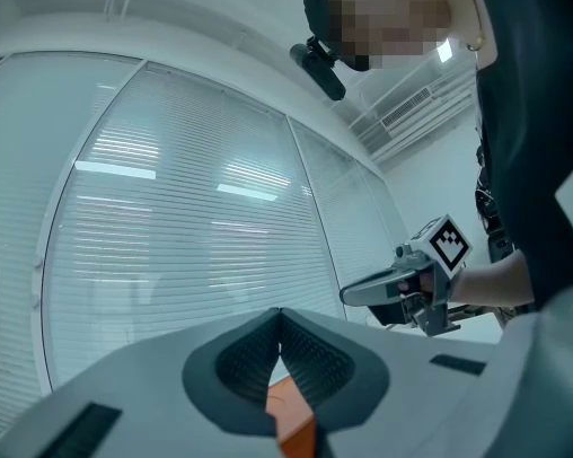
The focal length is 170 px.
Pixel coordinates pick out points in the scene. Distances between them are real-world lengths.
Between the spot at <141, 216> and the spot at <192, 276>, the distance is 0.242 m.
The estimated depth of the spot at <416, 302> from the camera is 0.198 m.
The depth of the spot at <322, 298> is 0.737 m.
